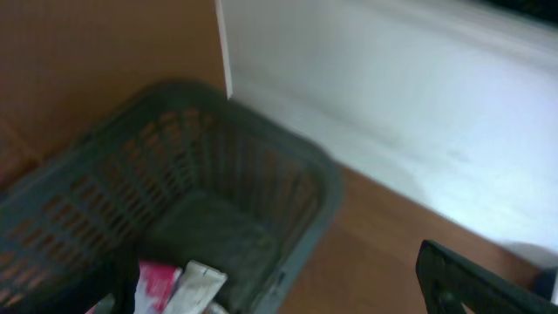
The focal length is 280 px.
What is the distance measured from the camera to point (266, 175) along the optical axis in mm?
436

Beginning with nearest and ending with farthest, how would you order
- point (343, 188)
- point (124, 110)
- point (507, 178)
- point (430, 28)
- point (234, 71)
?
1. point (343, 188)
2. point (124, 110)
3. point (430, 28)
4. point (507, 178)
5. point (234, 71)

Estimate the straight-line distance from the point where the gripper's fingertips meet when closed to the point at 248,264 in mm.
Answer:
446

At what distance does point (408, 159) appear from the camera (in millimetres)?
589

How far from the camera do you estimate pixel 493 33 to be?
14.89 inches

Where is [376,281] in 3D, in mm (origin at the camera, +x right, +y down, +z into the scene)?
(186, 239, 544)

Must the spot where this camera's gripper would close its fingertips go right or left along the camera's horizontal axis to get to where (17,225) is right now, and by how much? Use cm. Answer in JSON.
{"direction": "left", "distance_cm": 28.6}

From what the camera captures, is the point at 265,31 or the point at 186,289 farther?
the point at 265,31

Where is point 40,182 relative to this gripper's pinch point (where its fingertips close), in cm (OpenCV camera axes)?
(-26.2, -0.6, 21.3)

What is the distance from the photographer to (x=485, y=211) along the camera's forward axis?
0.57m

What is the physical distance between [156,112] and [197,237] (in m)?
0.25

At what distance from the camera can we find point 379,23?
1.464 feet

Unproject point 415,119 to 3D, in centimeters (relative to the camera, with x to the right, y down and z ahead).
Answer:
(25.0, -7.1, 52.0)

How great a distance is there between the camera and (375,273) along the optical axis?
55.3 centimetres

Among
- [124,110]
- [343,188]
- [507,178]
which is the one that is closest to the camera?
[343,188]

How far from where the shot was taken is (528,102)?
406 millimetres

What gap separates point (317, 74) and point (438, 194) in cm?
36.5

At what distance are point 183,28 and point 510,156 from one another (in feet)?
2.04

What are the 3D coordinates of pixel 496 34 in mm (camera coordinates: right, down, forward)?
(292, -166, 377)

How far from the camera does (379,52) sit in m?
0.48

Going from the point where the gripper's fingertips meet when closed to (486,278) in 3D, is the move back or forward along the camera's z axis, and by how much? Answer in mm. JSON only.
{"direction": "back", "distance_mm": 26}

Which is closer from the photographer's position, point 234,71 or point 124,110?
point 124,110

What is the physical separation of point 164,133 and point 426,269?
16.87 inches

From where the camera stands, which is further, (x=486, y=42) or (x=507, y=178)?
(x=507, y=178)

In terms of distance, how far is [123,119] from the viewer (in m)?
0.37

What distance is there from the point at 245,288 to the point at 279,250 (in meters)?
0.09

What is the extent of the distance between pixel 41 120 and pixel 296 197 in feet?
1.21
